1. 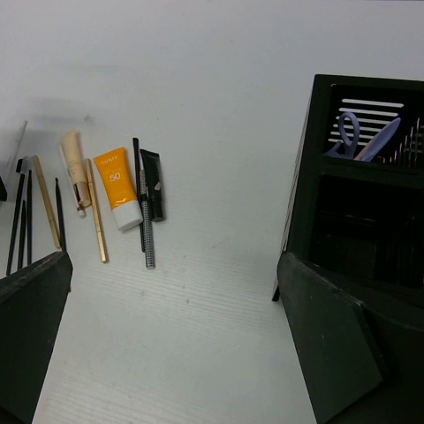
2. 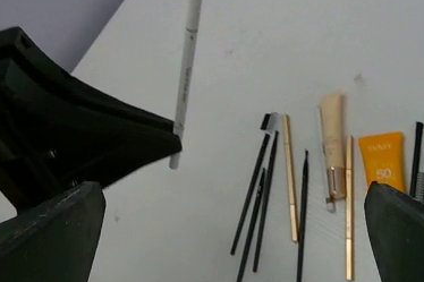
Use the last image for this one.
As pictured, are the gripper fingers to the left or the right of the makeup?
left
